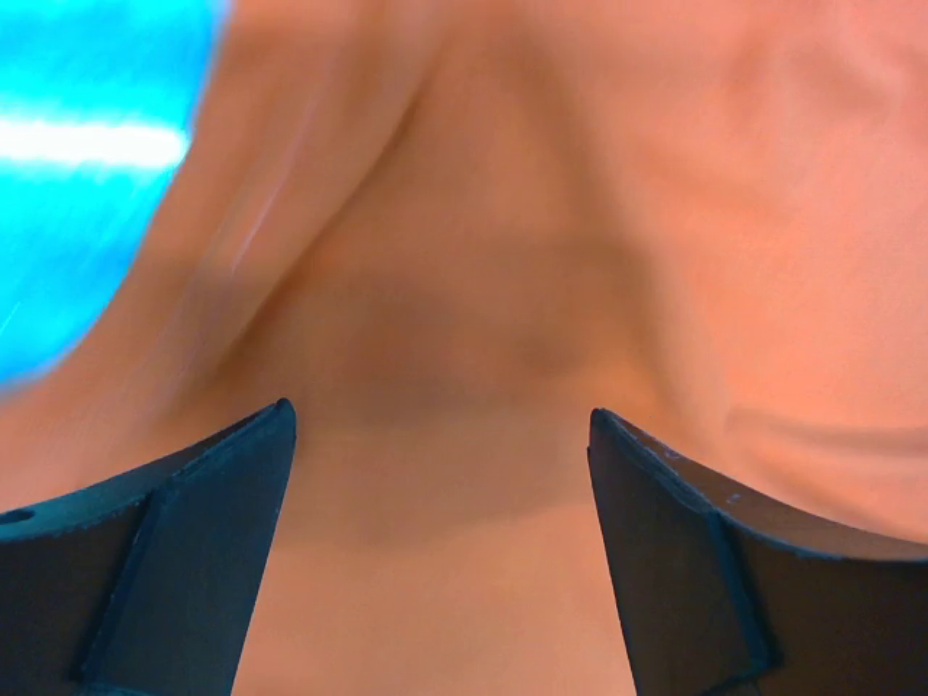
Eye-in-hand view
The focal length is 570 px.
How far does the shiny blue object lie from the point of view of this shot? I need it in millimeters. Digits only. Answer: 126
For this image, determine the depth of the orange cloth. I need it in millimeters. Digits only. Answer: 163
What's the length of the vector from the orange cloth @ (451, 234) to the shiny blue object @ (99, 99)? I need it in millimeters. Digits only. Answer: 90
